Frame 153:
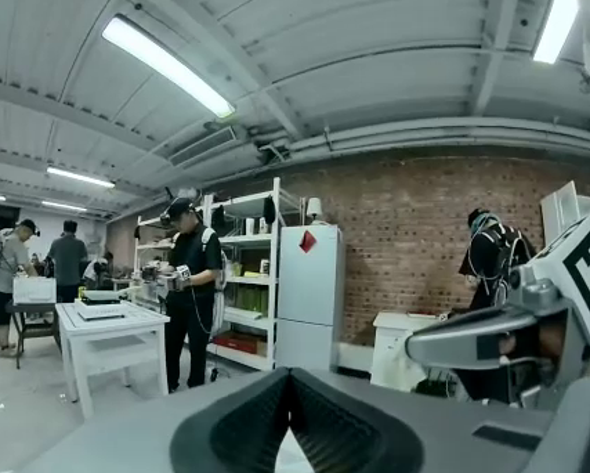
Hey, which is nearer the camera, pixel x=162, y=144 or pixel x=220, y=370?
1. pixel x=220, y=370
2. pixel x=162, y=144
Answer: 1.
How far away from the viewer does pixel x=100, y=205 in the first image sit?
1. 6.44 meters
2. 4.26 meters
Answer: 2.
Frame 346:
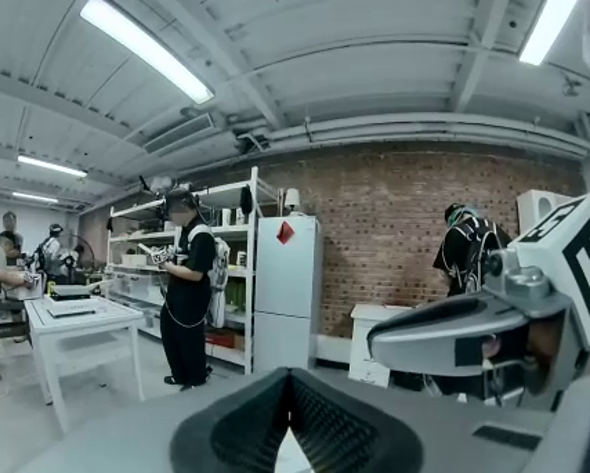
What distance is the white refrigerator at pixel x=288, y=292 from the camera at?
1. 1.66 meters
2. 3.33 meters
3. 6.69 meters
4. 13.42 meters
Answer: 1.
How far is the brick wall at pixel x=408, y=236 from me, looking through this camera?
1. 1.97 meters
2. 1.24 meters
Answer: 1.
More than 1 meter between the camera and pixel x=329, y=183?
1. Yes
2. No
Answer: 1.
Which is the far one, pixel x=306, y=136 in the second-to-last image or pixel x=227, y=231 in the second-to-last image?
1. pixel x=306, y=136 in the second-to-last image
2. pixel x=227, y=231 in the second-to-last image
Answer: 2.
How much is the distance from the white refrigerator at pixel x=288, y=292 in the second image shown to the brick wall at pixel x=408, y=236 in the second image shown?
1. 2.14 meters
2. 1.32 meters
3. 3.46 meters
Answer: 2.
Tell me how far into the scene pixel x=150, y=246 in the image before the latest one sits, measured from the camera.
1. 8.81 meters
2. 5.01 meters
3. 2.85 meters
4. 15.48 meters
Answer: 3.
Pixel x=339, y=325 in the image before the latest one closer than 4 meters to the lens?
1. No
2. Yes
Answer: 2.
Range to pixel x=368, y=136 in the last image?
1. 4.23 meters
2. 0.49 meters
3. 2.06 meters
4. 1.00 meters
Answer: 3.
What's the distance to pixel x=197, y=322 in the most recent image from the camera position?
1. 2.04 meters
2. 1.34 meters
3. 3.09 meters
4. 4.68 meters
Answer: 2.
